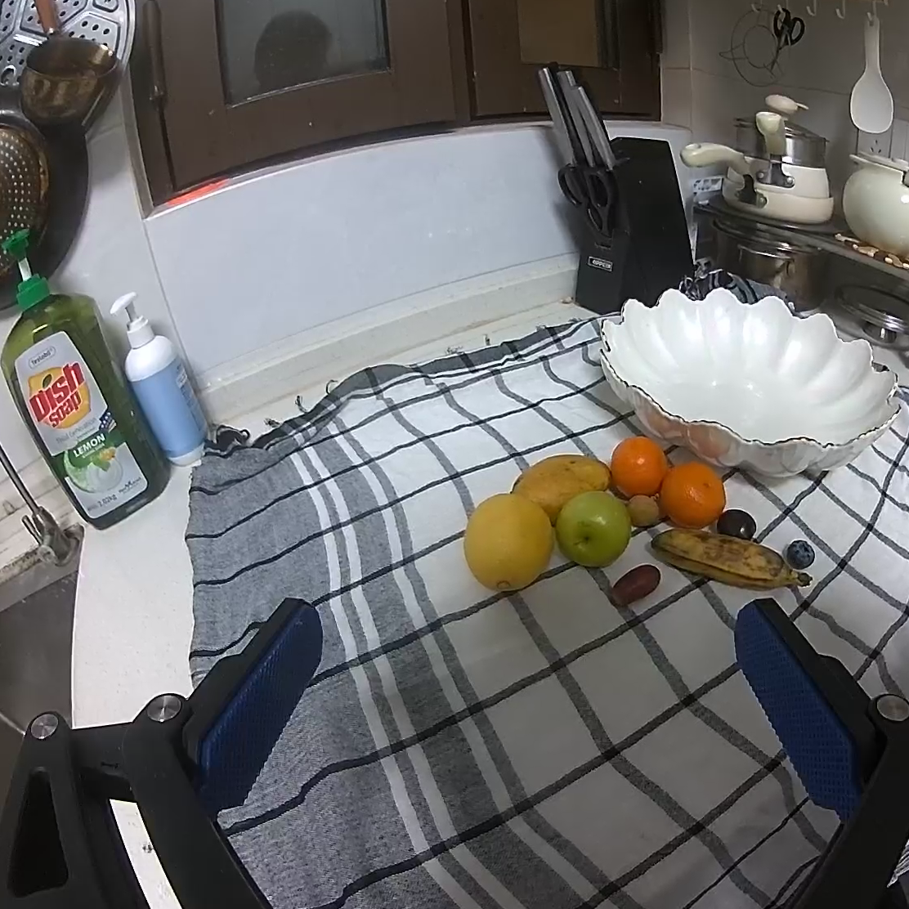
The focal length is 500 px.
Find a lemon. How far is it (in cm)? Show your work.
Location: (508, 532)
Edge pixels: (508, 494), (508, 589)
Apparent size = 589 − 494 = 95 px
Actual size ≈ 5.8 cm
Distance = focal length × actual size / apparent size = 500 × 5.8 / 95 = 30.5 cm
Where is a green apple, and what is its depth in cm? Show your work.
Location: (595, 529)
Edge pixels: (556, 529), (631, 529)
Apparent size = 631 − 556 = 75 px
Actual size ≈ 4.7 cm
Distance = focal length × actual size / apparent size = 500 × 4.7 / 75 = 31.3 cm
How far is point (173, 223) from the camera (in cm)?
37.2
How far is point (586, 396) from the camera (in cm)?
48.9
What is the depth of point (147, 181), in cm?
36.2
